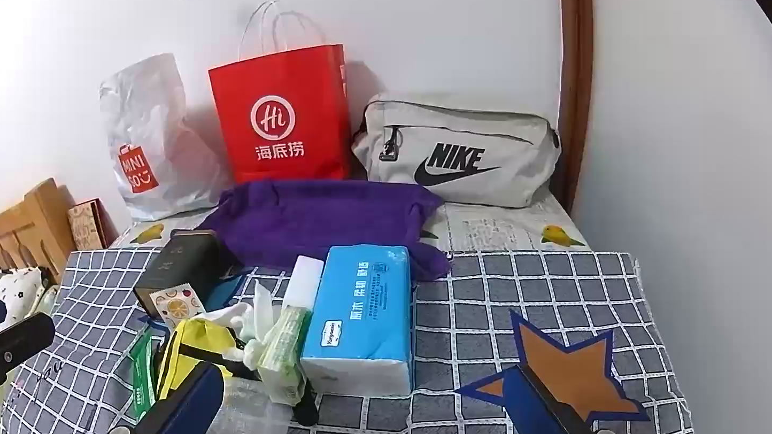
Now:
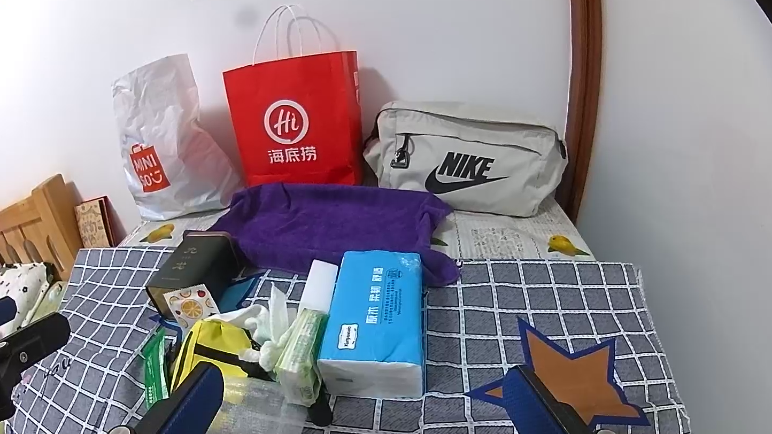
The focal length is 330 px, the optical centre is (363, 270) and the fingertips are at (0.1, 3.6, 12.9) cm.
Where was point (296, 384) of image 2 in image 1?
[280, 383]
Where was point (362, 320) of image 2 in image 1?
[347, 317]
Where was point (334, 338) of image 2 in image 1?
[317, 335]
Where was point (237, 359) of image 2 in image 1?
[221, 359]
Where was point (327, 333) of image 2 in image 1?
[311, 331]
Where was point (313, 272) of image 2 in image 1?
[297, 268]
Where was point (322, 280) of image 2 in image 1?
[306, 276]
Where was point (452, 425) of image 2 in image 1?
[441, 424]
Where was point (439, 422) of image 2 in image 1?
[427, 421]
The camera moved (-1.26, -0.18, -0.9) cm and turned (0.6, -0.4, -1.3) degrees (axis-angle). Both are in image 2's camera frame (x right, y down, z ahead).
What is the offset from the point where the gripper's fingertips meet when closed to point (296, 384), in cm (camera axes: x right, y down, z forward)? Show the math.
Same point in image 1: (280, 383)
Lens distortion: too large to triangulate
Depth by eye ≈ 25.5 cm
Right of the camera ≈ -5.5 cm
Down from the camera ≈ 9.3 cm
Offset = (right, down, depth) - fingertips = (-5.5, 9.3, 25.5) - (0.1, 3.6, 12.9) = (-5.6, 5.7, 12.6) cm
If I closed now, would that point be between the fingertips? no
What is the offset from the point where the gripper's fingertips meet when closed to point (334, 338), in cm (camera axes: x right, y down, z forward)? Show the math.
Same point in image 1: (317, 335)
Lens distortion: small
Without the rotation = (317, 335) rotated by (-0.6, 0.4, 1.3) degrees = (318, 337)
Disparity in x = 318 - 334 = -16 px
Pixels from centre = 318 - 363 = -45 px
Depth = (focal length × move right - pixels from centre × move ahead) / disparity = (330 × (-1.26) - (-45) × (-0.9)) / (-16) = (-415.8 - 40.5) / (-16) = -456.3 / (-16) = 28.5 cm
Right of the camera ≈ -2.6 cm
Down from the camera ≈ 6.0 cm
Offset = (right, down, depth) - fingertips = (-2.6, 6.0, 28.5) - (0.1, 3.6, 12.9) = (-2.7, 2.4, 15.6) cm
If I closed now, would that point be between the fingertips? no
